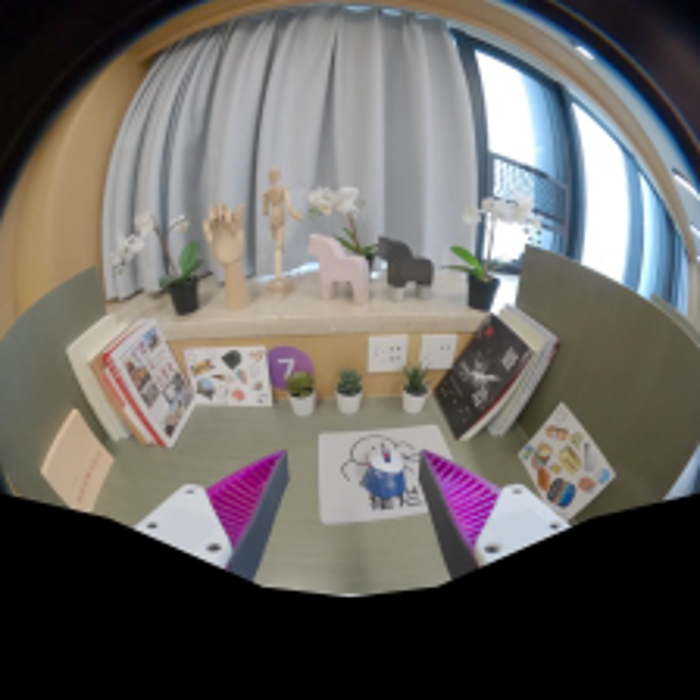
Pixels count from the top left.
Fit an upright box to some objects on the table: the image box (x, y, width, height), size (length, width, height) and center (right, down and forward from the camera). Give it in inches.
1. white mouse pad: [319, 425, 131, 100]; [10.4, 7.6, 1.8]; [3.0, 8.0, 17.9] in

